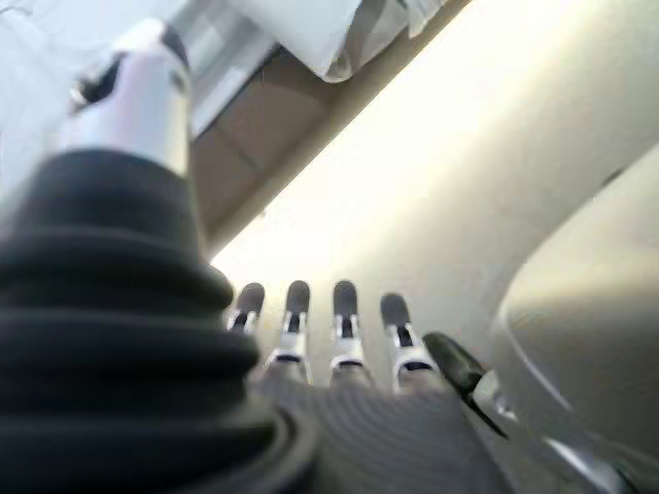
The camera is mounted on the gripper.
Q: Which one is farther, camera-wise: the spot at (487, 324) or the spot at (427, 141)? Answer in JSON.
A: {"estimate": "spot at (427, 141)"}
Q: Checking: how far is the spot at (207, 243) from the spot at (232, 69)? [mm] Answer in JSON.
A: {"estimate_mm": 328}
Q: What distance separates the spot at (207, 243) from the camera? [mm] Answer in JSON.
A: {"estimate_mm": 592}
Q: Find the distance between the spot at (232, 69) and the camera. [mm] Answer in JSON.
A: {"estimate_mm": 613}
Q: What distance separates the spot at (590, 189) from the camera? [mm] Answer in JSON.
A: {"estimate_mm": 578}
